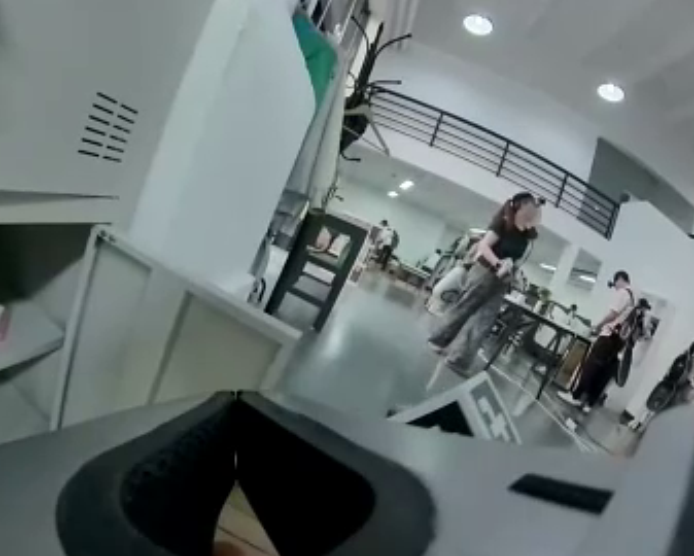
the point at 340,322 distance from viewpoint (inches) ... 105
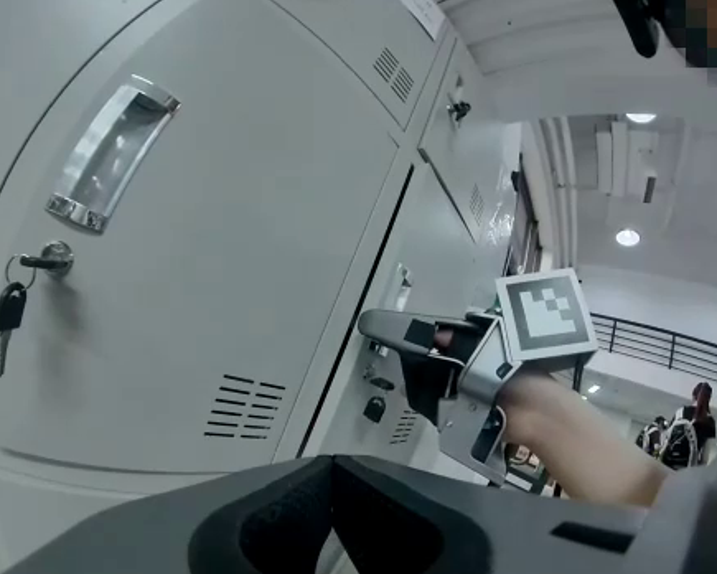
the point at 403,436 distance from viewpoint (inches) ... 15
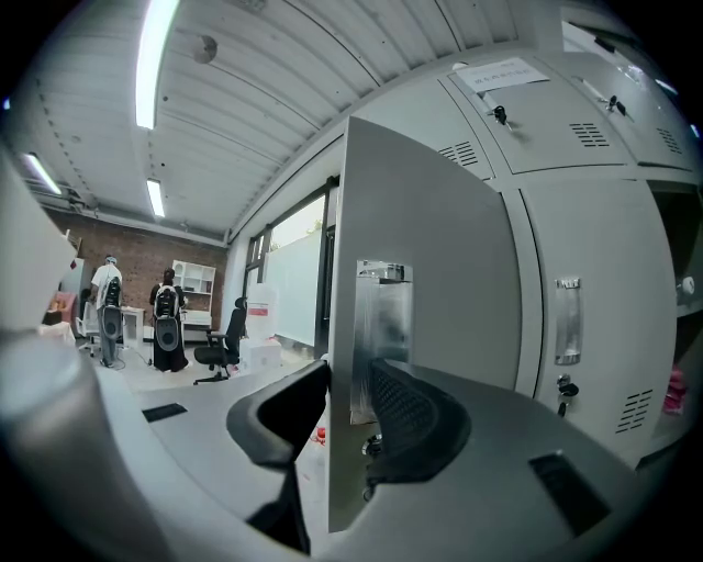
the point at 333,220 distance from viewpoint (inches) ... 63
